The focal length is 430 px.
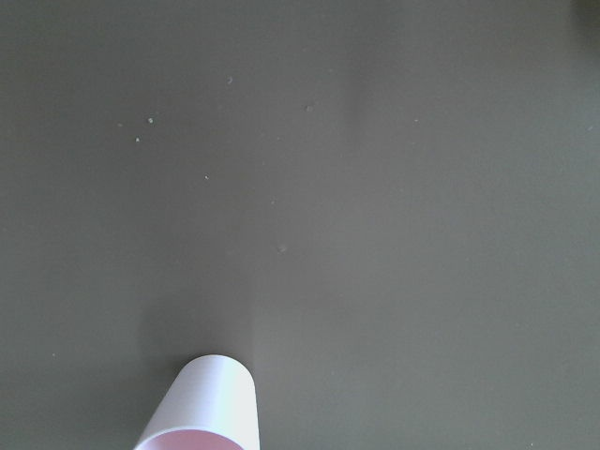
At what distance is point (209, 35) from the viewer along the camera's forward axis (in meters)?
0.249

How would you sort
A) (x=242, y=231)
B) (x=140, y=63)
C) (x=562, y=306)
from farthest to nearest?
(x=562, y=306) > (x=242, y=231) > (x=140, y=63)

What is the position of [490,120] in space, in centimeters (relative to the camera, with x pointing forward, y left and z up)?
(26.6, -11.7, 6.3)

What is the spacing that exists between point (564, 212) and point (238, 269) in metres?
0.221

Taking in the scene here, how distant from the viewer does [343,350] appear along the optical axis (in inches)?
12.49

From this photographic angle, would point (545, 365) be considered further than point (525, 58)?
Yes

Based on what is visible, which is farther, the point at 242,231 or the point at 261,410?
the point at 261,410

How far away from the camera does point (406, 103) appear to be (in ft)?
0.861

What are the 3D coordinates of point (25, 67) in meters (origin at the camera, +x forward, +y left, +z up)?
(0.252, 0.161, 0.091)

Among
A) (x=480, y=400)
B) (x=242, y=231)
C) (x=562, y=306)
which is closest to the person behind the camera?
(x=242, y=231)

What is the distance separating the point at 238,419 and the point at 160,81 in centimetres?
20.5

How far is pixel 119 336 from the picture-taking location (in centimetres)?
31.0

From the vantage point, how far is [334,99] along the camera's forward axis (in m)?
0.261

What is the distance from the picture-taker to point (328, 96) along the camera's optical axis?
0.260 metres

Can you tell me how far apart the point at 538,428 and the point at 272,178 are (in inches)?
11.44

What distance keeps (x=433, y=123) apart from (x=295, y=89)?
0.087 meters

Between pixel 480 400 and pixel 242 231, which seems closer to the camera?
pixel 242 231

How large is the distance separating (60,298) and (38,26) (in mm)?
174

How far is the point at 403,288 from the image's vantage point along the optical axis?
0.991ft

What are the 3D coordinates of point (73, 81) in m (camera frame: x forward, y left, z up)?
(0.255, 0.134, 0.084)

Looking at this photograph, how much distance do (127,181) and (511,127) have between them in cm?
24.2

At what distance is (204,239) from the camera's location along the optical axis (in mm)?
288

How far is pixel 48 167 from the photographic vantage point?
10.67 inches
